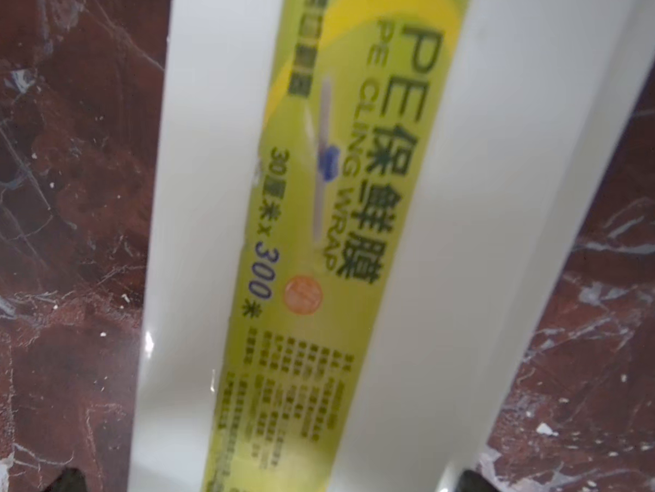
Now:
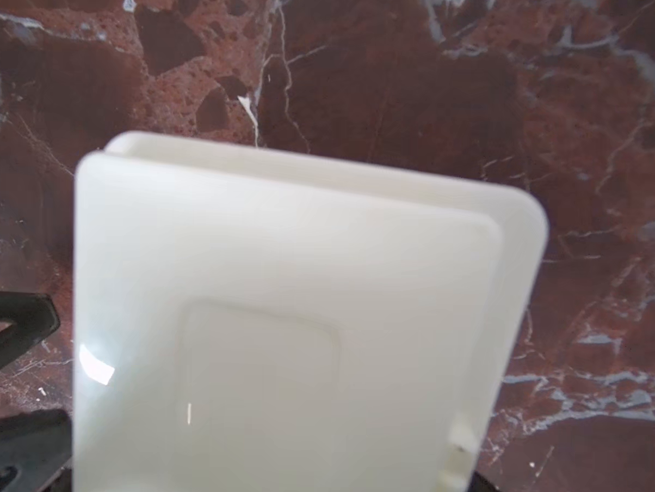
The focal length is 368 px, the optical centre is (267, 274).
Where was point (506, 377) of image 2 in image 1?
[638, 247]
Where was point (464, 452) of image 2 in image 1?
moved
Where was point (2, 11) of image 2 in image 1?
out of view
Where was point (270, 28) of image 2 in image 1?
out of view
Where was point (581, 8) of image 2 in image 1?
out of view
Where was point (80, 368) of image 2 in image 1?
moved
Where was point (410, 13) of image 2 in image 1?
out of view
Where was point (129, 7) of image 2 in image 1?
out of view
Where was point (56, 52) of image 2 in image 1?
out of view
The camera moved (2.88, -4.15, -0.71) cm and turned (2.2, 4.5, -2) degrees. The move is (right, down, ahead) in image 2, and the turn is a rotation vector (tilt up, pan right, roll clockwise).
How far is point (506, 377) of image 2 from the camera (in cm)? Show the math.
Same point in image 1: (638, 247)
Lens distortion: small, but non-square pixels can throw off triangulation
Depth by eye ≈ 16.1 cm
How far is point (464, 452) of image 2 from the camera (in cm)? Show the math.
Same point in image 1: it moved, so can't triangulate
Depth by eye ≈ 6.8 cm
